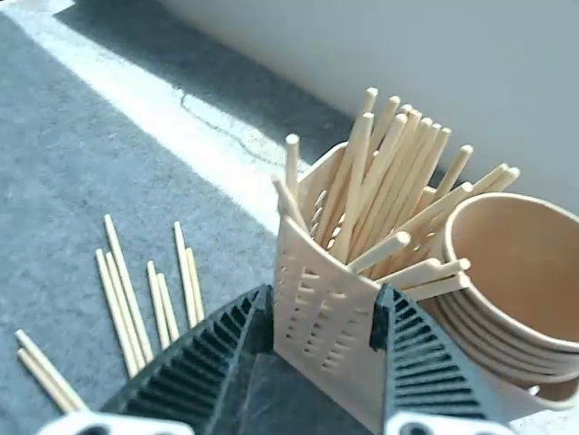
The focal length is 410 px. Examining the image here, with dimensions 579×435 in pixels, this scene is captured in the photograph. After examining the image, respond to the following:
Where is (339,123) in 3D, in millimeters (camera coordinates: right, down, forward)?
(60, -112, 493)

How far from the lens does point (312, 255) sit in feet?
0.636

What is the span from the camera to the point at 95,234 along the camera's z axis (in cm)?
35.1

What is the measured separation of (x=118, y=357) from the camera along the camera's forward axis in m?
0.293

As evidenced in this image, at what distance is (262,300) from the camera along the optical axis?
122 millimetres

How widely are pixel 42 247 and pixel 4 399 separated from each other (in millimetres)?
116

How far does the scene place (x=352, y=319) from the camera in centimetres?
21.0

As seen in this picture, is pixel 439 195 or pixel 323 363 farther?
pixel 323 363

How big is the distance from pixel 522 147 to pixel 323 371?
289 mm

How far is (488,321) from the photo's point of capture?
5.74 inches

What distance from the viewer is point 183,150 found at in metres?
0.427

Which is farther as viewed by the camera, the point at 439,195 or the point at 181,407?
the point at 439,195

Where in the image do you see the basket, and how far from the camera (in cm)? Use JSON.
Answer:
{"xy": [316, 328], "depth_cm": 24.6}

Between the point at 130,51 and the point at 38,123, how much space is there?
0.161 meters

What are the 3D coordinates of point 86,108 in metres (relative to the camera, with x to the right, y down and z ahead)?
(-0.214, -0.115, 0.445)

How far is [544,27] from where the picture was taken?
32.9 centimetres

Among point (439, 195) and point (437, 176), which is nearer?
point (439, 195)
